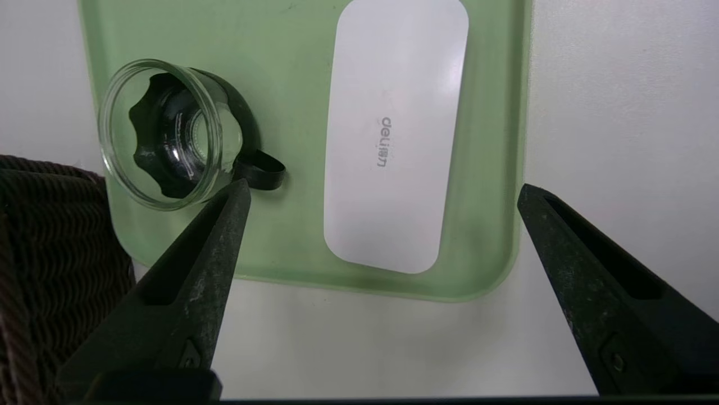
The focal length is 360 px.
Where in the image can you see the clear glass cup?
(169, 133)

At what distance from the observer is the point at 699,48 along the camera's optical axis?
156 mm

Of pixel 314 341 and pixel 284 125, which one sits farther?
pixel 314 341

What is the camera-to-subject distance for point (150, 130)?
8.29 inches

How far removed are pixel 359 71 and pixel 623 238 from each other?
0.15 m

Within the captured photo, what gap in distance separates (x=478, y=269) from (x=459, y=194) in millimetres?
43

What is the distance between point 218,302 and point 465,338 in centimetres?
16.2

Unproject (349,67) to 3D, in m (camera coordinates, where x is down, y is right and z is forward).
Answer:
(-0.064, -0.003, 0.173)

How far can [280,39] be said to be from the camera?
0.679 feet

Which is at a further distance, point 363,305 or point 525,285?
point 363,305

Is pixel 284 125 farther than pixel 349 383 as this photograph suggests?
No

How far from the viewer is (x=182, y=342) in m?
0.07

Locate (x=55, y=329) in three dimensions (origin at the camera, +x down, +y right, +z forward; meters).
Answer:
(0.072, -0.168, 0.201)

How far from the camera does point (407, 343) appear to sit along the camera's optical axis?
8.65 inches

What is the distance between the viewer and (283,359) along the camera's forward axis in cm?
25.1

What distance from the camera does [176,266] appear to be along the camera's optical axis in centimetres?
8.1

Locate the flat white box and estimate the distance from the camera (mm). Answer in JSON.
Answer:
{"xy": [393, 140], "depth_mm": 170}

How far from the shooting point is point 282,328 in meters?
0.25

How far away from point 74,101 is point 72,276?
134 mm
